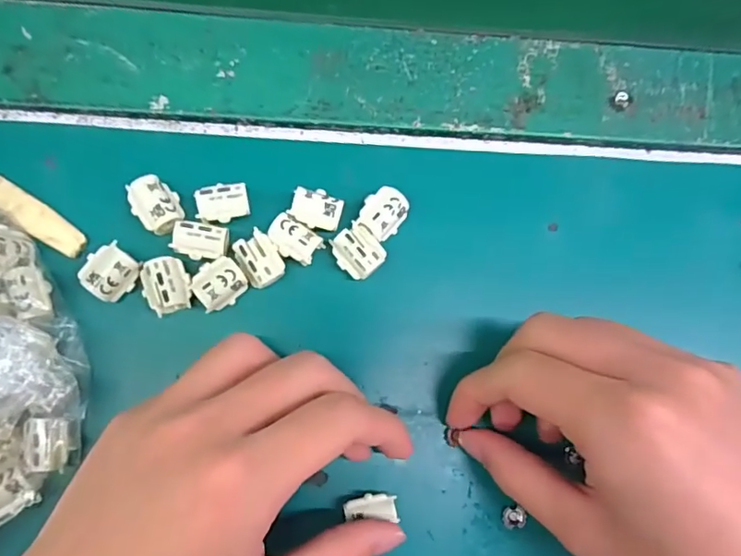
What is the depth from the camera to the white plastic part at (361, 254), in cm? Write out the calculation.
Edges: (339, 232), (375, 270)
True span parallel to the image plane ≈ 2.3 cm
Span in the image = √((375 − 339)² + (270 − 232)²) = 52 px
Focal length ≈ 550 px
Depth = focal length × true span ÷ span in the image = 550 × 2.3 ÷ 52 = 24.3 cm
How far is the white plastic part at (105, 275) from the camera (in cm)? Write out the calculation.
Edges: (88, 254), (130, 292)
True span parallel to the image plane ≈ 2.4 cm
Span in the image = √((130 − 88)² + (292 − 254)²) = 57 px
Depth = focal length × true span ÷ span in the image = 550 × 2.4 ÷ 57 = 23.2 cm
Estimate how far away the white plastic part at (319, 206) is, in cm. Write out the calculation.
Edges: (291, 203), (341, 216)
True span parallel to the image plane ≈ 2.3 cm
Span in the image = √((341 − 291)² + (216 − 203)²) = 52 px
Depth = focal length × true span ÷ span in the image = 550 × 2.3 ÷ 52 = 24.3 cm
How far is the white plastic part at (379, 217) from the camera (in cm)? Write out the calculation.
Edges: (401, 192), (369, 231)
True span parallel to the image plane ≈ 2.3 cm
Span in the image = √((401 − 369)² + (231 − 192)²) = 50 px
Depth = focal length × true span ÷ span in the image = 550 × 2.3 ÷ 50 = 25.3 cm
